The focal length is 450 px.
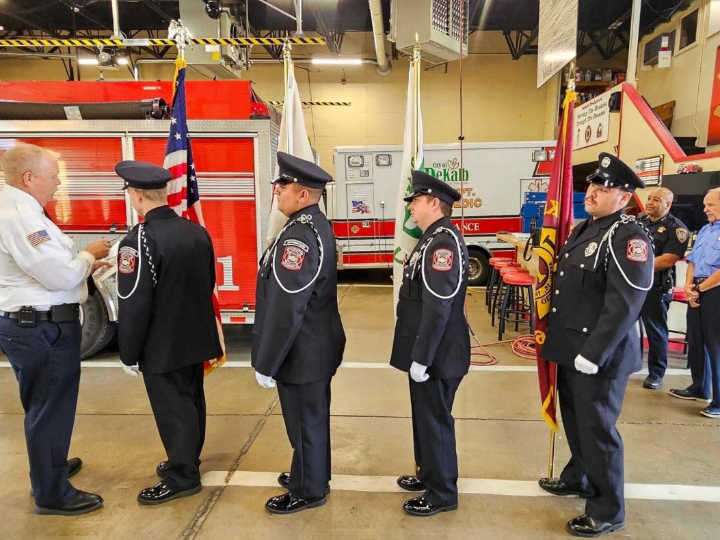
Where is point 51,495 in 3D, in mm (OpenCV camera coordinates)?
(-1732, 1266, 2543)

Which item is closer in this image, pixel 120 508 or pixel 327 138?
pixel 120 508

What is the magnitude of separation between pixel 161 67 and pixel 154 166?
1421 cm

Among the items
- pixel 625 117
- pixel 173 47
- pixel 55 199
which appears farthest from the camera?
pixel 173 47

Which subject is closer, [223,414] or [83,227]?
[223,414]

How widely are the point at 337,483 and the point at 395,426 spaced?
89 cm

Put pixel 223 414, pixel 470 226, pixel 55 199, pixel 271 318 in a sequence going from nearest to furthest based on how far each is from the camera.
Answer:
pixel 271 318
pixel 223 414
pixel 55 199
pixel 470 226

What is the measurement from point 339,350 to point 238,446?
1370 mm

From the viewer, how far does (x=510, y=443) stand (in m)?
3.35

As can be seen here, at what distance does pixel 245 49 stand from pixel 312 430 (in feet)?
27.2

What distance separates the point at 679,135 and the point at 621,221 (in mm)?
10384

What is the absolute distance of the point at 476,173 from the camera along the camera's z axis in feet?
29.8

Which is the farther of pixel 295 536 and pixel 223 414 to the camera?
pixel 223 414

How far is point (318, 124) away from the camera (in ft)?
46.3

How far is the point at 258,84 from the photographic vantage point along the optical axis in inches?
551

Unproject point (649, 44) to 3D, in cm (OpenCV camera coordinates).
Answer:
(733, -571, 1138)

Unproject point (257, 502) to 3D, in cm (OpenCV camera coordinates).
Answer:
(-61, 138, 267)

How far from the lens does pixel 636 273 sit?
2.13m

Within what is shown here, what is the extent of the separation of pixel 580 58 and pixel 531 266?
34.9 ft

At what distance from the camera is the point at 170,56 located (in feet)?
47.0

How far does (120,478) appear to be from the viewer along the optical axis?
2931 mm

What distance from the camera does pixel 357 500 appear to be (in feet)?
8.82

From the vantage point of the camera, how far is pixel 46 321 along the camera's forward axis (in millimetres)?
2421
